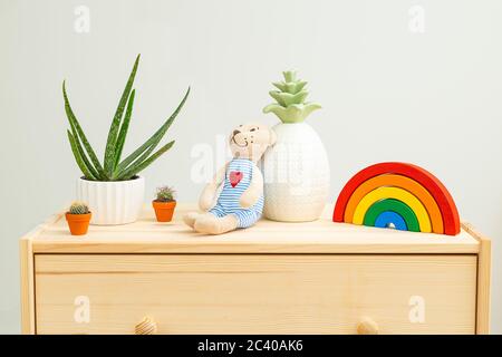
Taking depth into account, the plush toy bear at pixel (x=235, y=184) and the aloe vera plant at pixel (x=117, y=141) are 18 cm apart.
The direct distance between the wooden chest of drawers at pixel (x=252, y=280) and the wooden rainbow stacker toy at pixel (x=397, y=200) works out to 23 cm.
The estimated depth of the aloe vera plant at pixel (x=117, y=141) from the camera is 153 cm.
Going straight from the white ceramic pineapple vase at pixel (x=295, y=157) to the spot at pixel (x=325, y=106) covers 47 cm.
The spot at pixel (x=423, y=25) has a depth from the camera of 195 cm.
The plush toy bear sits 151 cm from the camera.
